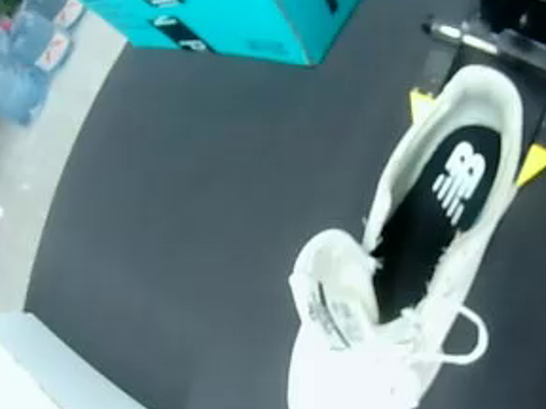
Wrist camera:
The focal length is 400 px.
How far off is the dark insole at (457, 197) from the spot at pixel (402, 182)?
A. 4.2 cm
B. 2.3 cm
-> A
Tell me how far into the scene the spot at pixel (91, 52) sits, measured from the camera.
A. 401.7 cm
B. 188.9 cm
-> B
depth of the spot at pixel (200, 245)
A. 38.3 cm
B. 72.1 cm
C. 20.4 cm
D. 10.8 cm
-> A
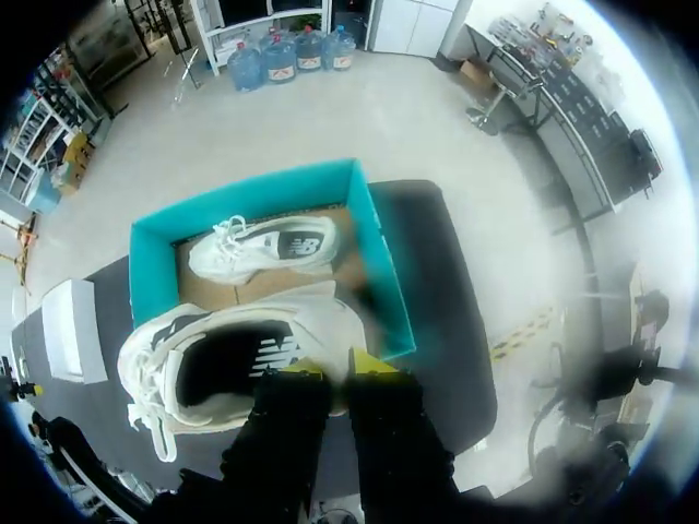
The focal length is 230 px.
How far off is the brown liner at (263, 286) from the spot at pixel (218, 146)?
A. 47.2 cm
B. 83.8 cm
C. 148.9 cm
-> C
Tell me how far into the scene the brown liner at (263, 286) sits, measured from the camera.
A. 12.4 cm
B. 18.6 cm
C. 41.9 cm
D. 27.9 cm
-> C
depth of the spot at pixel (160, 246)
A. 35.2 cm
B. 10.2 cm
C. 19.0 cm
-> A
